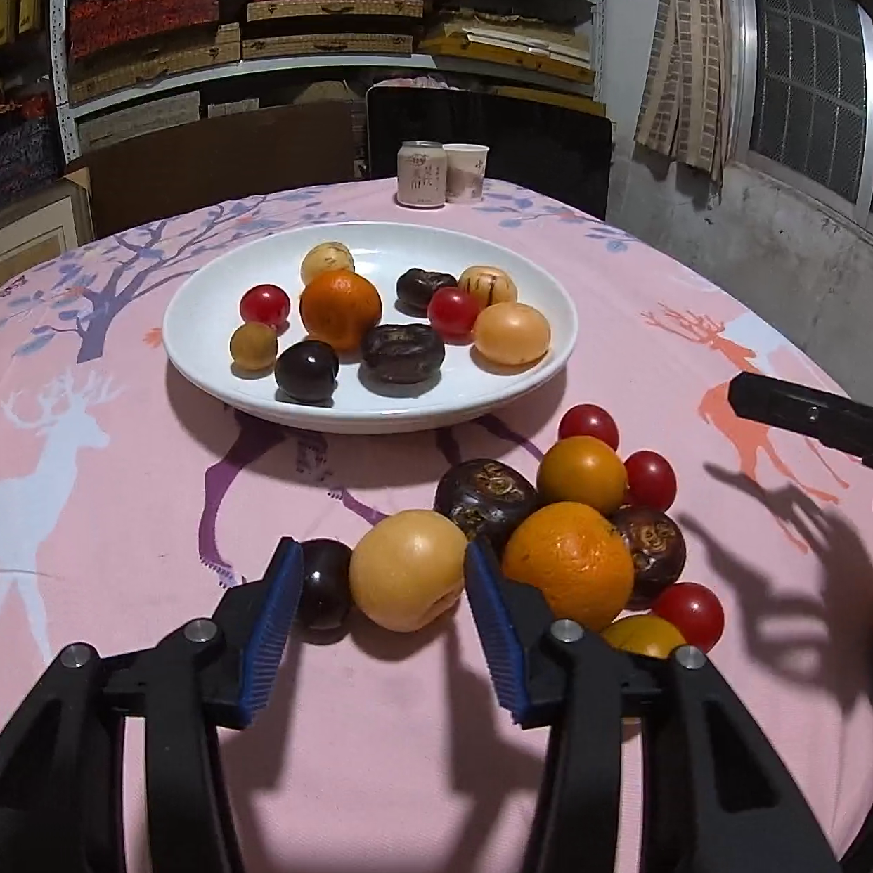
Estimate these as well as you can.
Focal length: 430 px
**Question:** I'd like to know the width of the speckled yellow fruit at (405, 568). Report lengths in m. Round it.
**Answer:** 0.04 metres, roughly.

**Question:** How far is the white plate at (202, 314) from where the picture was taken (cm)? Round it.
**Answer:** 26 centimetres, roughly.

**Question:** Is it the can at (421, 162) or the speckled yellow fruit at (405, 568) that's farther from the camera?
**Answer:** The can is further away.

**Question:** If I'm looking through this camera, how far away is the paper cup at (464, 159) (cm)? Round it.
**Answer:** It's about 48 centimetres away.

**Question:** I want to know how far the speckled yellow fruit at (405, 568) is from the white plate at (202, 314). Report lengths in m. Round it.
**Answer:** Estimated: 0.22 metres.

